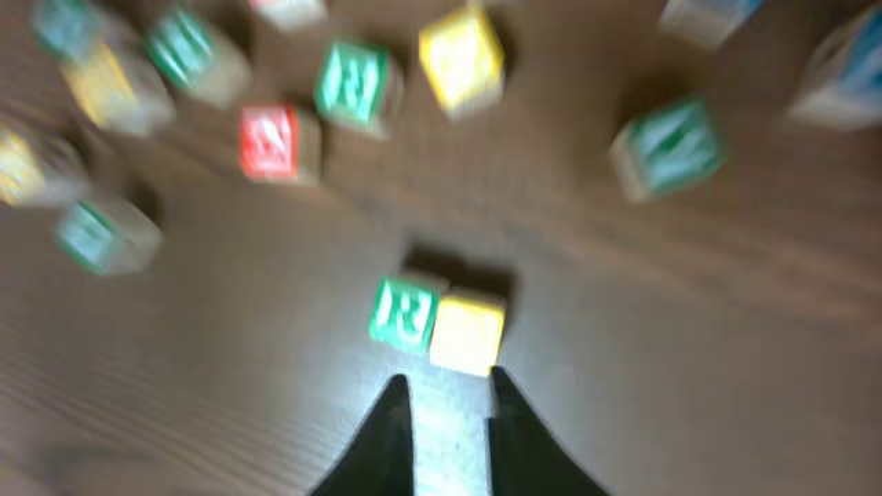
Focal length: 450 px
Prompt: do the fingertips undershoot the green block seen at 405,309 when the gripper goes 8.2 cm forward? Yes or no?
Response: Yes.

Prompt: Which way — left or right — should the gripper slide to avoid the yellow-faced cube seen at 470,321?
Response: left

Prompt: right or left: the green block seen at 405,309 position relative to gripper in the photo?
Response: left

